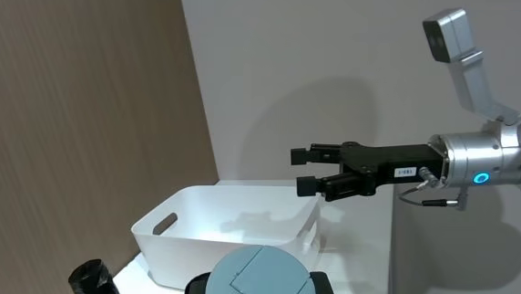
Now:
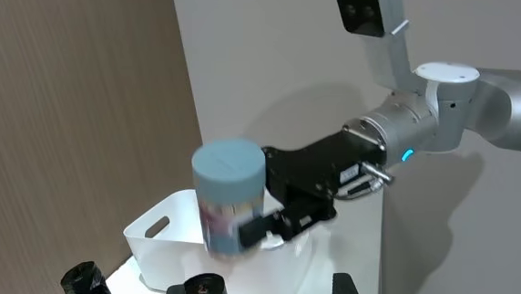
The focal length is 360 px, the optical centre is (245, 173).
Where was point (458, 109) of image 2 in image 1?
moved
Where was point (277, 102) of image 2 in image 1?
[284, 97]
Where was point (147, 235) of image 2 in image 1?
[154, 232]
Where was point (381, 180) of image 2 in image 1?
moved
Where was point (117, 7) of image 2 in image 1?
[122, 4]
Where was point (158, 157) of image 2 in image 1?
[166, 154]
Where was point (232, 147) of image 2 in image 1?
moved
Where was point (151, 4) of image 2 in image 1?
[157, 0]
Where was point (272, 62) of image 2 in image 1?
[279, 57]
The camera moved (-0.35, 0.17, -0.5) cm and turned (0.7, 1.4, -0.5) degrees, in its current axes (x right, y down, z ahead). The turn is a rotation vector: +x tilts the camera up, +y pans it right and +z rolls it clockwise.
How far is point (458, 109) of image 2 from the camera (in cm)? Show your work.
Match in image 1: it moved, so can't triangulate
Estimated depth ≈ 34.5 cm
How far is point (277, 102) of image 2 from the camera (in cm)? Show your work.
Match in image 1: (284, 97)
Lens distortion: small
With the camera's turn undone = (284, 97) rotated by (-0.7, -1.4, 0.5) degrees = (276, 102)
Disparity in x = 276 - 277 = -1 px, too small to triangulate
Estimated depth ≈ 94.0 cm
